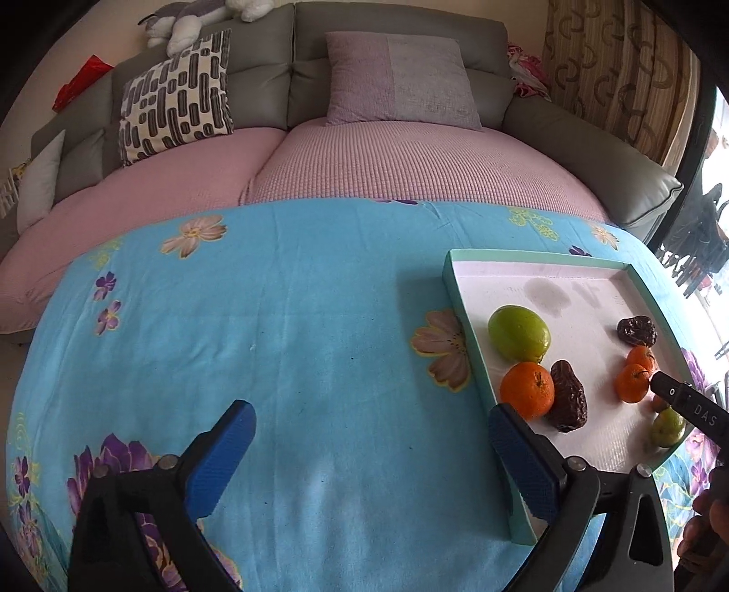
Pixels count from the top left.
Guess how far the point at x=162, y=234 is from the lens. 272 millimetres
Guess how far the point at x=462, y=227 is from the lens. 294 millimetres
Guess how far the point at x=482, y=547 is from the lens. 117 millimetres
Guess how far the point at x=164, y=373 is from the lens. 176 millimetres
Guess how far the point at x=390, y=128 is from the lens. 507 millimetres
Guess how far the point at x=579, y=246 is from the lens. 302 millimetres
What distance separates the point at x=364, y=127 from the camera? 512 millimetres
